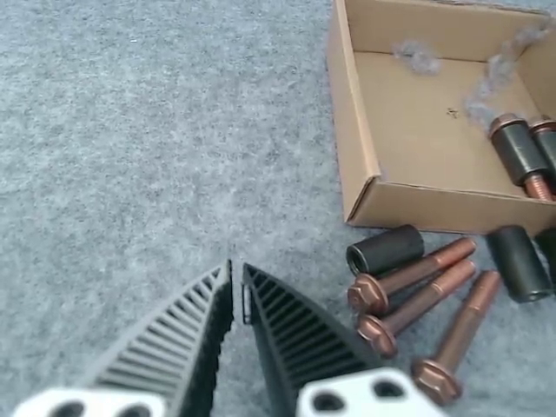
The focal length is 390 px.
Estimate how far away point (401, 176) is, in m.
0.215
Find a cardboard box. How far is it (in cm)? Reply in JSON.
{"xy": [352, 130], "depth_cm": 18.3}
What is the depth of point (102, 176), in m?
0.190
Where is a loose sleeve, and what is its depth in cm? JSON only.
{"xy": [384, 248], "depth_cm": 16.6}
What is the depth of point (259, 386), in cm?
15.4
